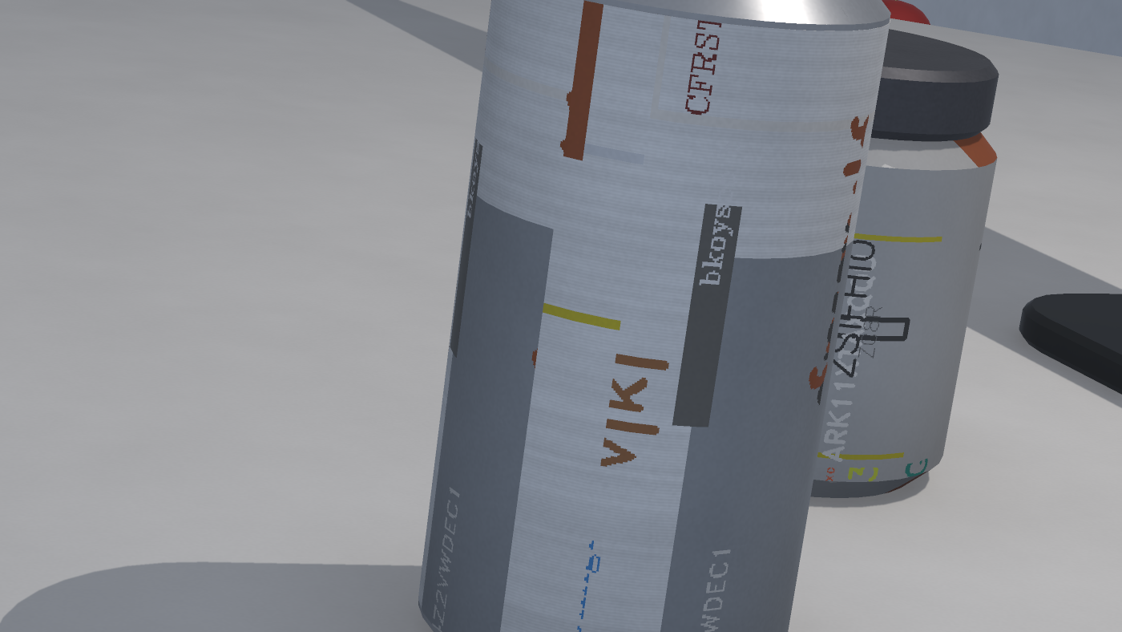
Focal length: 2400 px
<question>From where the camera stands, is point (872, 157) or point (393, 140) closer?
1: point (393, 140) 2: point (872, 157)</question>
<answer>2: point (872, 157)</answer>
<question>From the camera, how far is point (588, 273)?
1: 38.0 cm 2: 25.9 cm</question>
<answer>1: 38.0 cm</answer>
<question>Depth to point (741, 180), please.
1: 37.5 cm 2: 74.6 cm</question>
<answer>1: 37.5 cm</answer>
